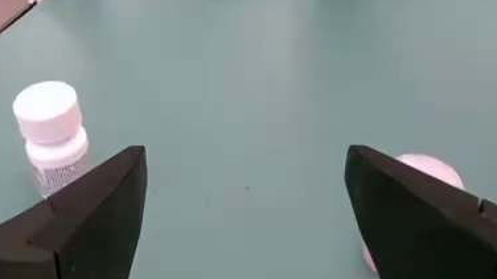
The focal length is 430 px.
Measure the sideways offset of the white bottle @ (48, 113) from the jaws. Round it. It comes to 9 cm left.
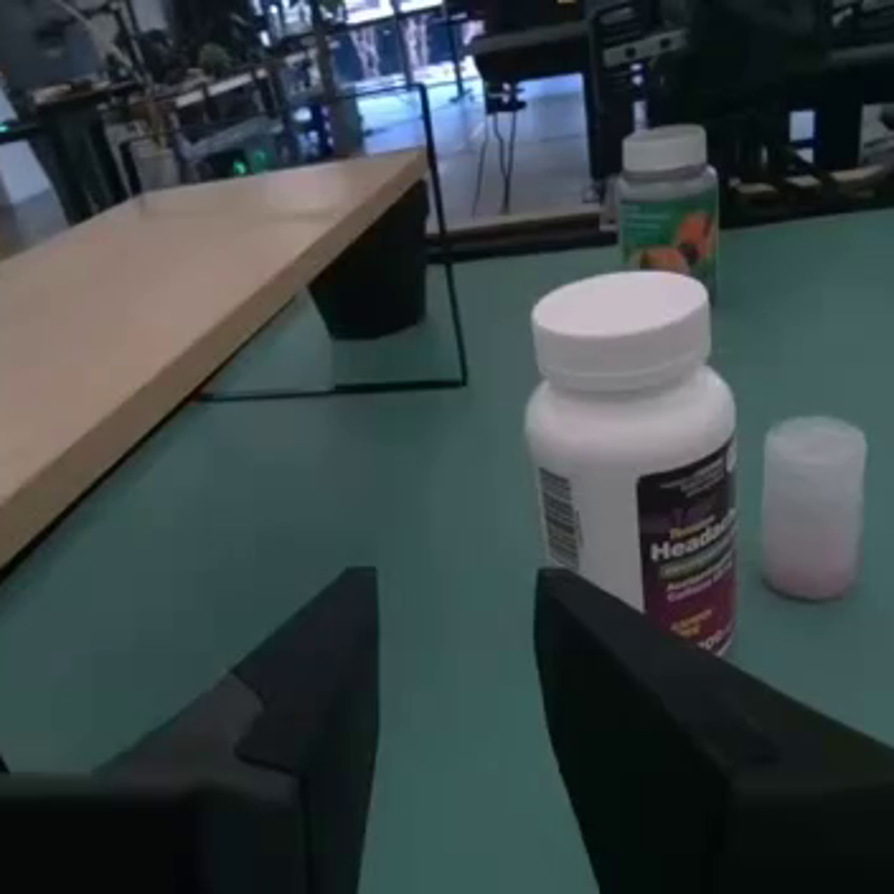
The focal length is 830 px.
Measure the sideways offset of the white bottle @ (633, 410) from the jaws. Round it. It comes to 6 cm right.
